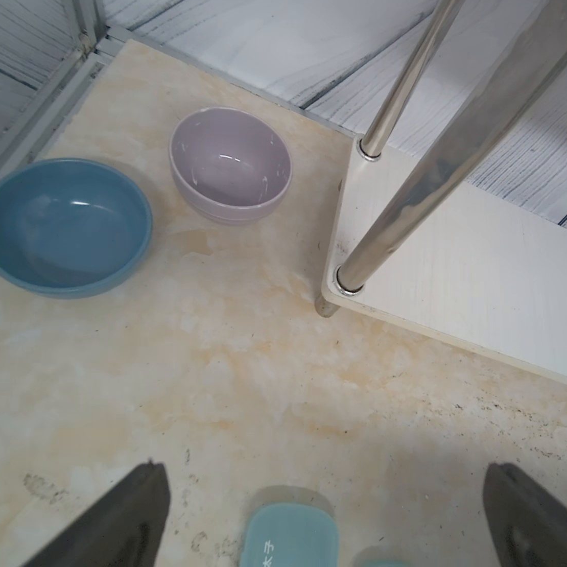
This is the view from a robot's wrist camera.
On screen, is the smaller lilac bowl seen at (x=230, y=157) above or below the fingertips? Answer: Above.
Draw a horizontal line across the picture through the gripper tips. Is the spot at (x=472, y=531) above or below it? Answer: Below.
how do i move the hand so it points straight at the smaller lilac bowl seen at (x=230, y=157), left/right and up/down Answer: Left 9.0cm and up 3.2cm.
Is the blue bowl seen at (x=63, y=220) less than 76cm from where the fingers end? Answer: Yes.
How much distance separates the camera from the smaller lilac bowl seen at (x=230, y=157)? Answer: 36.2cm.
